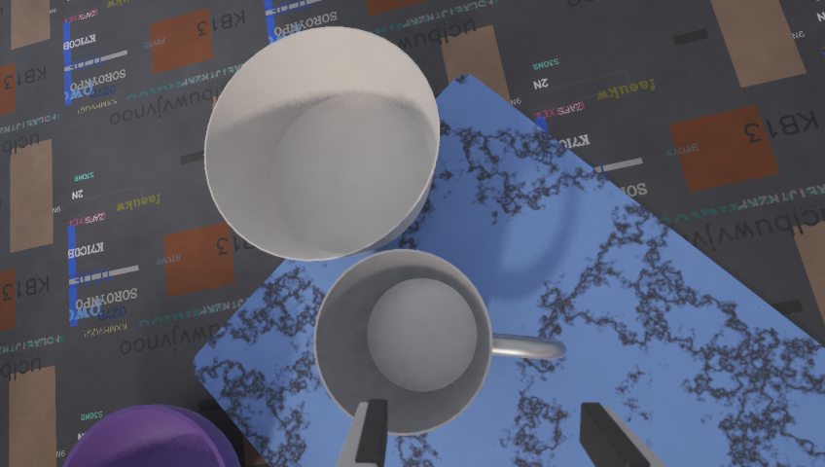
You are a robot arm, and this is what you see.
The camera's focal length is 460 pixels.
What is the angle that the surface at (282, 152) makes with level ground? Approx. 1°
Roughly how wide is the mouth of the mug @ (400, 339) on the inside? Approx. 9.1 centimetres
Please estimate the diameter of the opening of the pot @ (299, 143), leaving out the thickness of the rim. Approx. 14.7 centimetres
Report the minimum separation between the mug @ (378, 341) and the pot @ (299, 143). Approx. 0.8 centimetres
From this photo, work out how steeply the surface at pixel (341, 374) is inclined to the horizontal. Approx. 85°
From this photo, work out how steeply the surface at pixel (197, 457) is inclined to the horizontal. Approx. 0°
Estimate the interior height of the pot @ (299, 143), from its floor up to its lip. Approx. 6.5 centimetres
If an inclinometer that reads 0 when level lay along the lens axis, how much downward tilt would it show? Approx. 76°
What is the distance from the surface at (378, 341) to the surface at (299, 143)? Approx. 16.1 centimetres
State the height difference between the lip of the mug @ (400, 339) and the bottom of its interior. Approx. 7.6 centimetres
